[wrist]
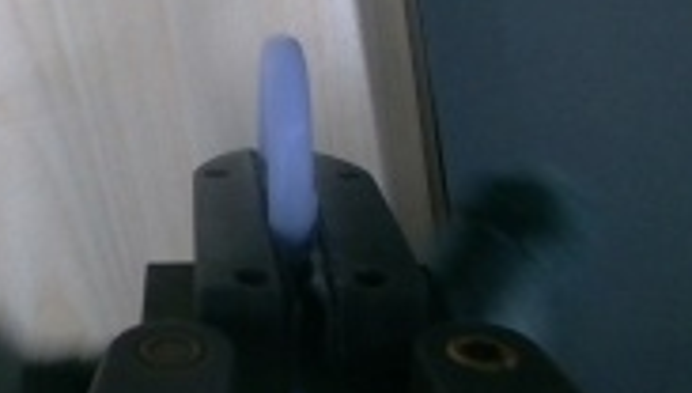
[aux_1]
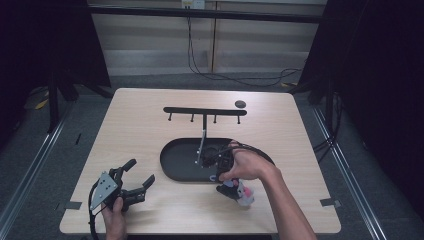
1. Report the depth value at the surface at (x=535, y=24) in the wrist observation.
About 6.5 inches.
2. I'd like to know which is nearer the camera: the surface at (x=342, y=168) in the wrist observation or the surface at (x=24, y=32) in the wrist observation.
The surface at (x=342, y=168) in the wrist observation.
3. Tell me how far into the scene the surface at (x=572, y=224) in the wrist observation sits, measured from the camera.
About 6.9 inches.
